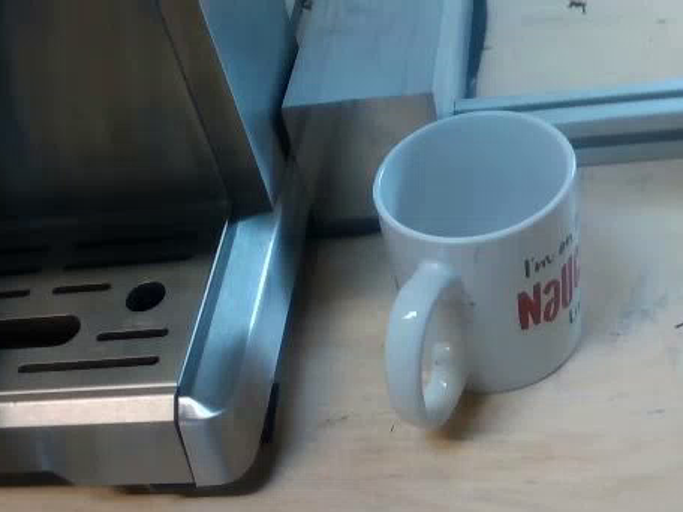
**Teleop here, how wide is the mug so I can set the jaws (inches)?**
3 inches wide.

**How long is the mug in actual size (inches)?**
Roughly 5 inches.

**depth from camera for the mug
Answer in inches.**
Looks like 16 inches.

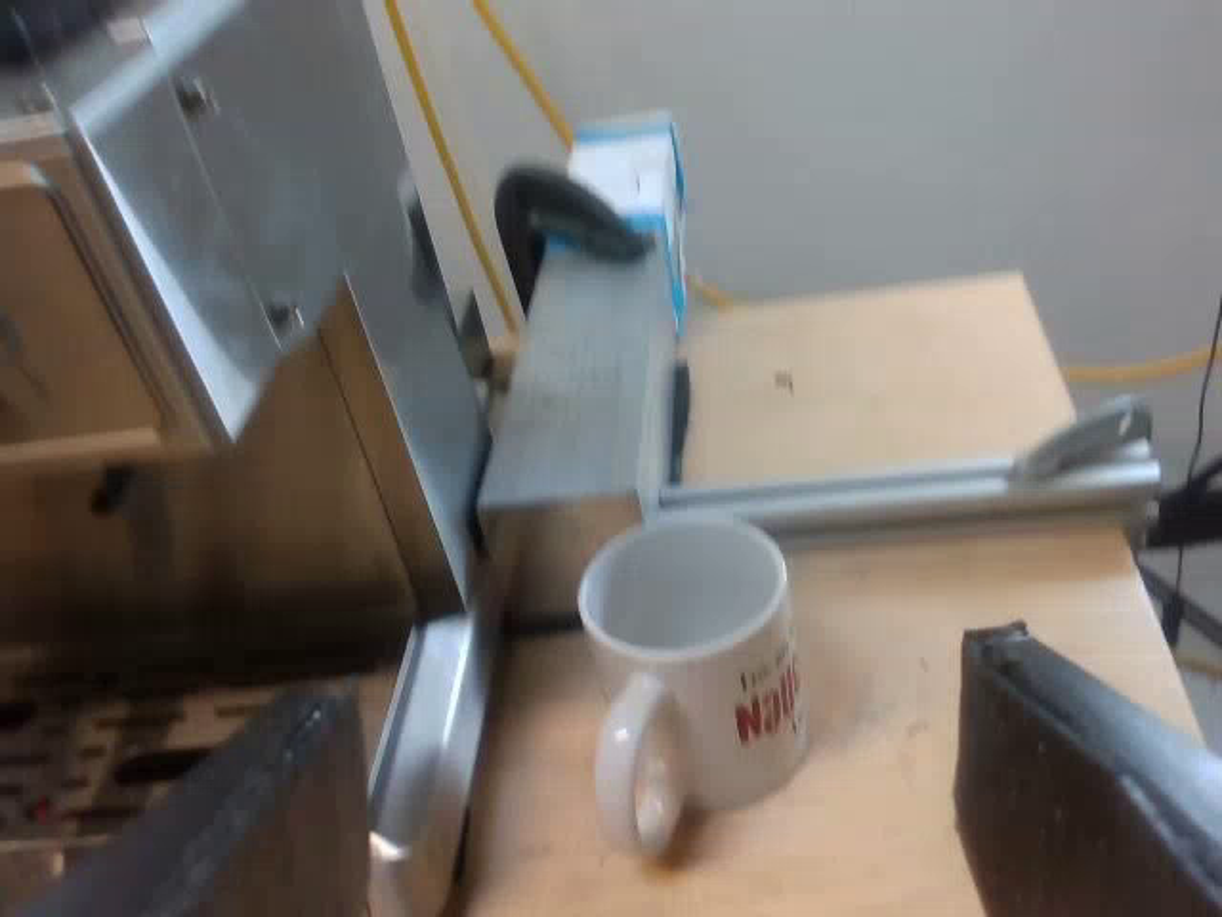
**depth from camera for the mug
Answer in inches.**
Looks like 20 inches.

